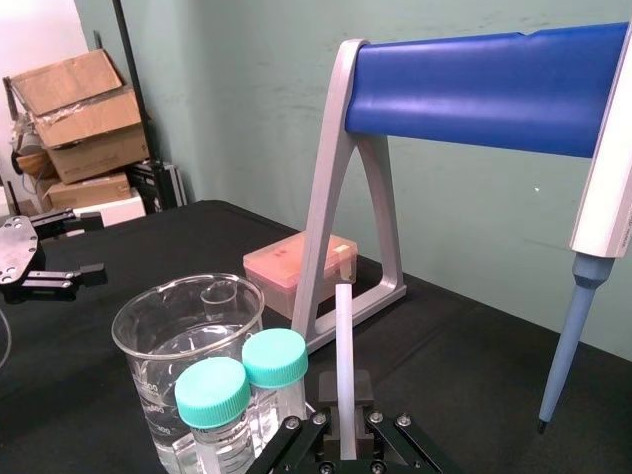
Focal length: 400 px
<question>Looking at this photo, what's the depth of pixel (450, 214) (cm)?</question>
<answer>75.2</answer>
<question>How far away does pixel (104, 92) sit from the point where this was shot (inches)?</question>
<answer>64.1</answer>
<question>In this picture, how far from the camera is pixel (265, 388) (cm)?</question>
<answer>19.8</answer>
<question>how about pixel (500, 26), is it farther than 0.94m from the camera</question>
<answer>nope</answer>
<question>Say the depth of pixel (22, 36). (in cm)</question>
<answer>206.3</answer>
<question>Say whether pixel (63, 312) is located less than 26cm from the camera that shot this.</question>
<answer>nope</answer>
